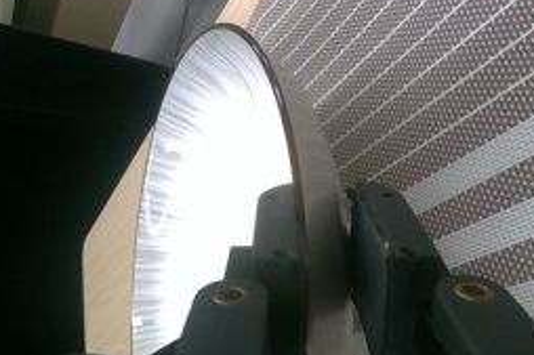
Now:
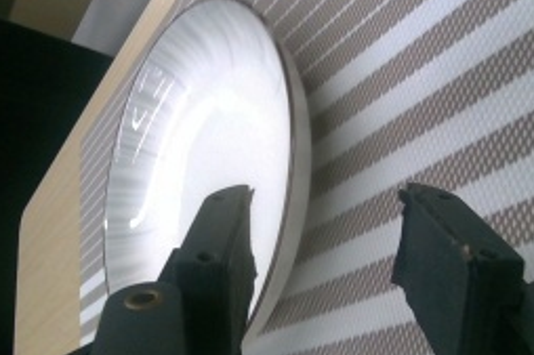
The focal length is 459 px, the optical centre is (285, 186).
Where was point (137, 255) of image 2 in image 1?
hidden
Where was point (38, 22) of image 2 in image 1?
[80, 32]
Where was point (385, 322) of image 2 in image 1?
out of view
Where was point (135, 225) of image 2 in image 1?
hidden
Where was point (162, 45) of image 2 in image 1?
hidden
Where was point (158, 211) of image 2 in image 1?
hidden
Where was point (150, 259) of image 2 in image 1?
hidden
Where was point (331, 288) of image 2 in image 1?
out of view
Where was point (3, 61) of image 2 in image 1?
[50, 76]
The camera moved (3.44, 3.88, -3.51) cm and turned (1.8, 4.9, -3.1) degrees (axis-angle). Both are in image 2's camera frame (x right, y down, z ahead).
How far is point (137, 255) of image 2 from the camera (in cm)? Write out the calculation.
In image 1: hidden, so can't triangulate
Depth ≈ 27.4 cm
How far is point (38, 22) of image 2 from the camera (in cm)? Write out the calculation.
In image 1: (80, 32)
Lens distortion: small
Without the rotation = (80, 32) rotated by (-1.8, -4.9, 3.1) degrees = (42, 29)
Parallax in y = 29 - 22 = 7 px, too small to triangulate
Depth ≈ 149.9 cm
